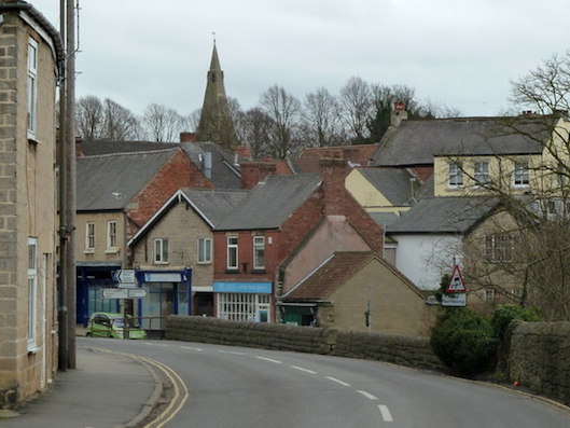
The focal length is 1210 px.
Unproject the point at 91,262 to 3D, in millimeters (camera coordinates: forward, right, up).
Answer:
(67145, -10746, -2687)

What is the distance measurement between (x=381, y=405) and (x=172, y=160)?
48.2 meters

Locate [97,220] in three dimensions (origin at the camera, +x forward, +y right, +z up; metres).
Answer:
(67.21, -10.40, -0.36)

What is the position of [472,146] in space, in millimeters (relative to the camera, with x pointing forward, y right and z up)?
(78236, 12089, 4377)

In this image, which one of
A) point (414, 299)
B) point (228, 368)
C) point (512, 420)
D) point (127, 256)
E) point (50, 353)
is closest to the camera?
point (512, 420)

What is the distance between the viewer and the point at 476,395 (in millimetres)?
24140

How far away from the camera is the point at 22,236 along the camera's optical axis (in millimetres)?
19343

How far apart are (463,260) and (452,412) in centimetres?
2951

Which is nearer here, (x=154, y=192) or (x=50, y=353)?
(x=50, y=353)

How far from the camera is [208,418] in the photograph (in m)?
19.2

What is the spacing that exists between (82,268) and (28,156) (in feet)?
158

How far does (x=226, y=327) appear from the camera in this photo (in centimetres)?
4515

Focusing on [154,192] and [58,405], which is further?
[154,192]

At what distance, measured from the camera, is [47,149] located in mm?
22498

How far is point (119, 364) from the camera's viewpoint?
3097 centimetres

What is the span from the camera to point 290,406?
21.0 meters

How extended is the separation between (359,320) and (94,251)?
20346 mm

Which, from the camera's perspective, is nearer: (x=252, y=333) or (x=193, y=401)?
(x=193, y=401)

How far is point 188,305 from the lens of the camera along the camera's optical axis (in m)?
62.3

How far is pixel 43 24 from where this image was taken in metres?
20.6

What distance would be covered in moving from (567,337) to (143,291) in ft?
76.7

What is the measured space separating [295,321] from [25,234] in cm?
3596

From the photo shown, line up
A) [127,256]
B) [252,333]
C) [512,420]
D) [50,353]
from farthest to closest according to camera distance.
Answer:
[127,256], [252,333], [50,353], [512,420]
